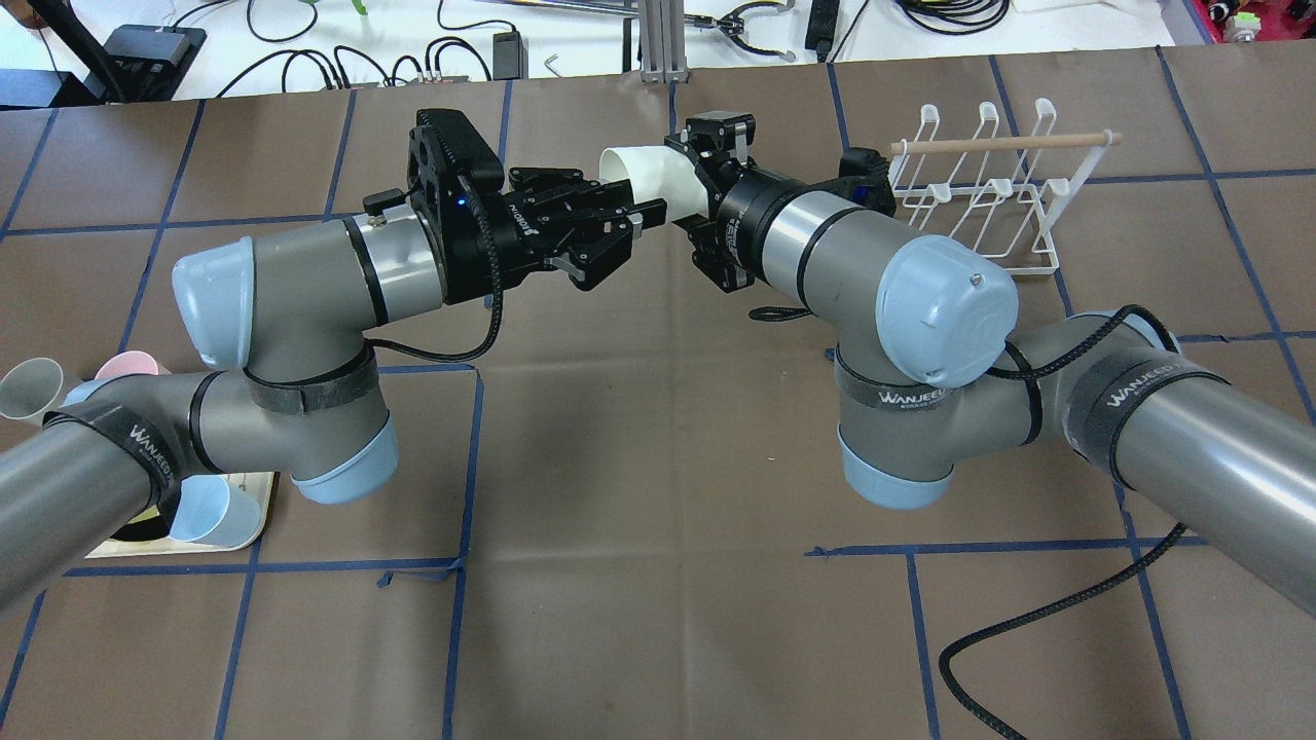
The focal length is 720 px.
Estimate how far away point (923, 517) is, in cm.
78.9
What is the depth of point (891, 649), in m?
0.739
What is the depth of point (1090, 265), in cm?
90.6
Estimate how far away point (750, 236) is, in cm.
49.3
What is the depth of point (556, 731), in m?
0.721
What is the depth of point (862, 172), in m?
0.519
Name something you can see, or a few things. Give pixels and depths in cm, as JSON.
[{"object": "aluminium frame post", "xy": [662, 57], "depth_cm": 102.8}, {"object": "black power adapter", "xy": [825, 13], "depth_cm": 120.7}, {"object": "reacher grabber tool", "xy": [733, 20], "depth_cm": 122.0}, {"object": "white cup drying rack", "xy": [1038, 218], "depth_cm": 92.7}]
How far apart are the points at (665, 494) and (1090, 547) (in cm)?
45.9
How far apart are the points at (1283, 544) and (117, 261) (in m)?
1.251
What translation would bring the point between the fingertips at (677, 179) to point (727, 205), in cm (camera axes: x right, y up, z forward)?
3.4, -5.1, -12.3
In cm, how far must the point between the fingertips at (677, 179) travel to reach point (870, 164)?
18.0
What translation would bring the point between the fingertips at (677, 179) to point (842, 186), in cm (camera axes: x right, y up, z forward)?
11.1, -4.3, -14.4
